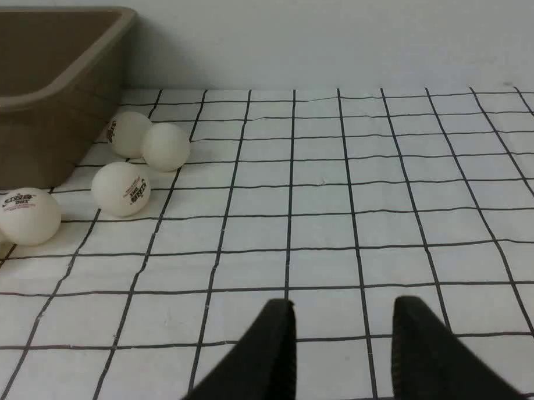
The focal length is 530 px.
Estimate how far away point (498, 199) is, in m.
0.41
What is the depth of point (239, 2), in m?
0.53
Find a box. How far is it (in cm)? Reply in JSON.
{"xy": [15, 139], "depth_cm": 38.6}
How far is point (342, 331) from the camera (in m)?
0.31
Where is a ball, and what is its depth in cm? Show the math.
Position in the image: (121, 188)
Opposite edges: (120, 161), (120, 217)
Span in pixels = 217 - 161 = 56 px
Physical span: about 4.0 cm
Depth = focal length * physical span / span in pixels = 530 * 4.0 / 56 = 37.9 cm
